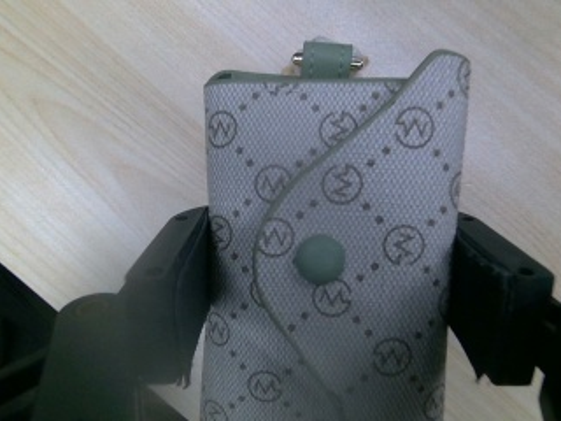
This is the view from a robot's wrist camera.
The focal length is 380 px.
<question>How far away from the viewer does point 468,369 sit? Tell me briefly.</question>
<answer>The camera sees point 468,369 at a depth of 15.9 centimetres.</answer>
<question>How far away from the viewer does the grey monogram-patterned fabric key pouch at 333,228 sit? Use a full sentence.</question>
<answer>The camera sees the grey monogram-patterned fabric key pouch at 333,228 at a depth of 7.5 centimetres.</answer>
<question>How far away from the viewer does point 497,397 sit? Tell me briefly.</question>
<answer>The camera sees point 497,397 at a depth of 15.9 centimetres.</answer>
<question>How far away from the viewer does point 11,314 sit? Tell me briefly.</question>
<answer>The camera sees point 11,314 at a depth of 22.9 centimetres.</answer>
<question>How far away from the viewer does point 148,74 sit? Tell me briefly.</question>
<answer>The camera sees point 148,74 at a depth of 15.1 centimetres.</answer>
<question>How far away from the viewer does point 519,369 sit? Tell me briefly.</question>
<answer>The camera sees point 519,369 at a depth of 6.9 centimetres.</answer>
